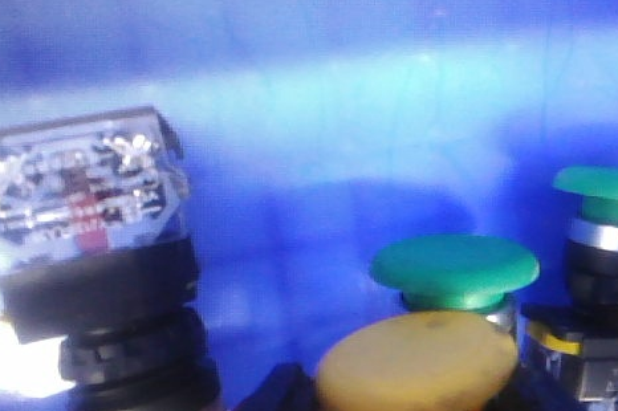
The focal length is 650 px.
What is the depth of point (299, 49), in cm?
14.8
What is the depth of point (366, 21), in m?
0.151
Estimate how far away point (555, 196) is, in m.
0.174
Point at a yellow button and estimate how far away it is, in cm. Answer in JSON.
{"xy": [417, 370], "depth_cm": 10.9}
